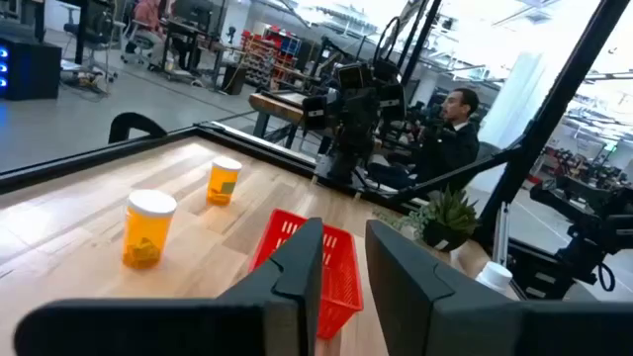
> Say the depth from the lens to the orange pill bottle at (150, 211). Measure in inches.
I'd say 12.0 in.
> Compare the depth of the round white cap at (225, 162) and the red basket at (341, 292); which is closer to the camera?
Going with the red basket.
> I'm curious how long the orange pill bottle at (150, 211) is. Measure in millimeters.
It measures roughly 82 mm.
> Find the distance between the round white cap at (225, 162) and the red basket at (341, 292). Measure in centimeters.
Best guess: 26.4 cm.
